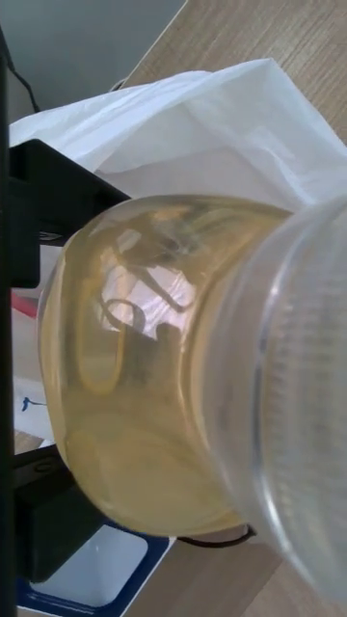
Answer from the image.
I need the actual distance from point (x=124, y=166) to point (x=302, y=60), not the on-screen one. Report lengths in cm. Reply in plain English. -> I'd say 17.6 cm.
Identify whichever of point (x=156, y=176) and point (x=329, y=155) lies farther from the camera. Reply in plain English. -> Probably point (x=156, y=176).
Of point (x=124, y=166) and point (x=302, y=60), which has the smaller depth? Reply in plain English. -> Point (x=124, y=166), by the look of it.
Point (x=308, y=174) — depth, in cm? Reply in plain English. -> 16.5 cm.
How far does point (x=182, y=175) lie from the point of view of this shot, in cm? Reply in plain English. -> Somewhere near 18.3 cm.
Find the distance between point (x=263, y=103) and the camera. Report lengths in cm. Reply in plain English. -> Roughly 14.1 cm from the viewpoint.
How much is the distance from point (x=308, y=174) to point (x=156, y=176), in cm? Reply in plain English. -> They're about 8.5 cm apart.
